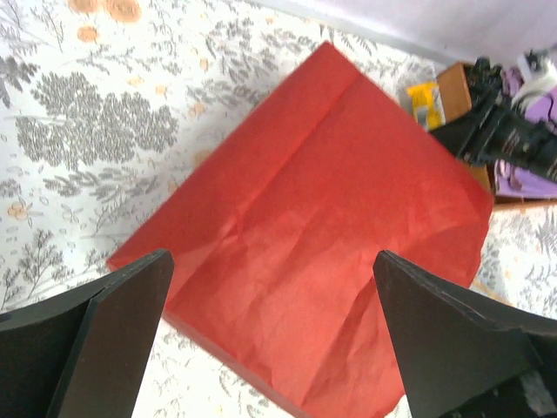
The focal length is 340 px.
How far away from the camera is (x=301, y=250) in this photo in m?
0.281

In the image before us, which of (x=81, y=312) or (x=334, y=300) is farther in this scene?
(x=334, y=300)

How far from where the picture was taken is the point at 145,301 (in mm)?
121

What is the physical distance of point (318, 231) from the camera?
290 millimetres

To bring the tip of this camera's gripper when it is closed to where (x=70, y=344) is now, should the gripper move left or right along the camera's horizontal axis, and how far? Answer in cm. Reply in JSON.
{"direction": "left", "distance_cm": 4.5}

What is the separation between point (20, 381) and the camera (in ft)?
0.208

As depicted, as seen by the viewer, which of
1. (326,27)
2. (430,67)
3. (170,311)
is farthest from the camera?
(430,67)

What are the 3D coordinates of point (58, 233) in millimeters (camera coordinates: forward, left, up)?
(323, 214, -19)

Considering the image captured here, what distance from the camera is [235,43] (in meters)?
0.447

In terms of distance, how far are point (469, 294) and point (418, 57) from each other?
0.626 metres

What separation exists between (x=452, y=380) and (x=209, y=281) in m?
0.194

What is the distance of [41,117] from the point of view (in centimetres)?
33.5

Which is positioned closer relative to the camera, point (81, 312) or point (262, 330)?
point (81, 312)

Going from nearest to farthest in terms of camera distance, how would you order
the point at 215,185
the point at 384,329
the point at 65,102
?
the point at 215,185
the point at 384,329
the point at 65,102

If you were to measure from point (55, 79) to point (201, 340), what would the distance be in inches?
11.96

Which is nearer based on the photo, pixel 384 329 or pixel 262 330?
pixel 262 330

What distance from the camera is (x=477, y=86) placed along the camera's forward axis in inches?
22.21

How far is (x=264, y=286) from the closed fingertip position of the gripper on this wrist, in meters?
0.123

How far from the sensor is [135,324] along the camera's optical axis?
11.3 centimetres

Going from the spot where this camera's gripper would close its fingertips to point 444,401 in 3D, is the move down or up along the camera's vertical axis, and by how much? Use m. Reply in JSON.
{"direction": "down", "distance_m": 0.032}

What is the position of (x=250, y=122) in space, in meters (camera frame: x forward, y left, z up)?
(0.304, 0.027, 0.083)

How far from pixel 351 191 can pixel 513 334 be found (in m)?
0.253

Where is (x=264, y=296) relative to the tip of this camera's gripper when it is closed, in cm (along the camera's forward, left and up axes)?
(11.5, 0.9, -4.6)

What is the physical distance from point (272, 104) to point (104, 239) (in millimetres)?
215

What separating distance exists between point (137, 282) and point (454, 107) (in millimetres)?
626

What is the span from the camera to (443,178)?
0.352 m

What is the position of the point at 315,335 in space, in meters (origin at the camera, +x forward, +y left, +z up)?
(0.274, -0.028, -0.099)
